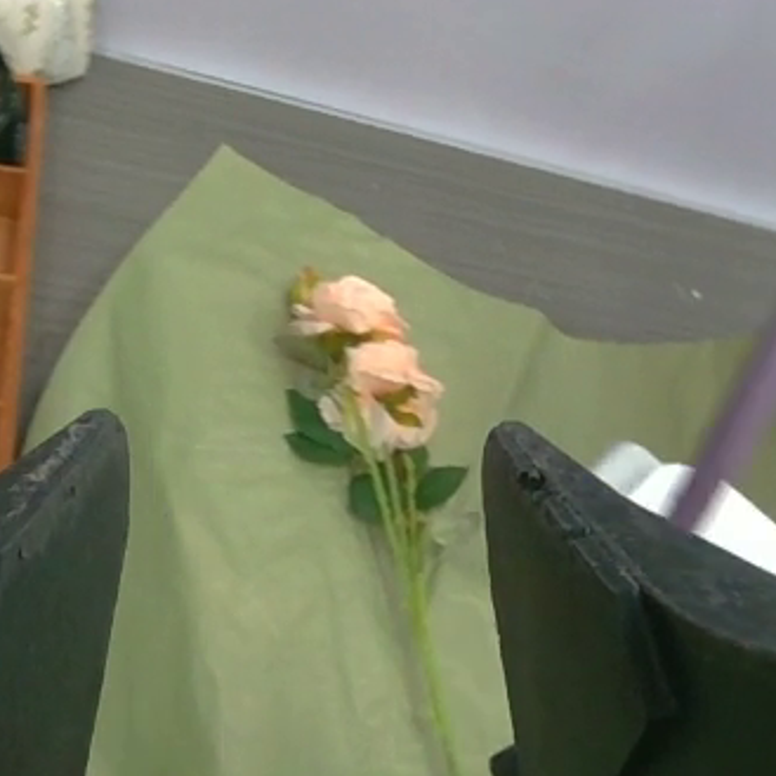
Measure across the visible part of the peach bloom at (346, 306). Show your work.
Physical size ≈ 6.6 cm
Edge pixels: (291, 305), (397, 308)
Apparent size = √((397 − 291)² + (308 − 305)²) = 106 px
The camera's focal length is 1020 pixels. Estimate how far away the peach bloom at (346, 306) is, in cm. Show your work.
Depth = focal length × physical size / apparent size = 1020 × 6.6 / 106 = 63.5 cm
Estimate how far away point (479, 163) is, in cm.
85.3
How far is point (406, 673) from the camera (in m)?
0.555
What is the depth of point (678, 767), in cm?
6.9
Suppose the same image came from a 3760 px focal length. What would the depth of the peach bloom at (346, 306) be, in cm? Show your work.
Depth = focal length × physical size / apparent size = 3760 × 6.6 / 106 = 234.1 cm
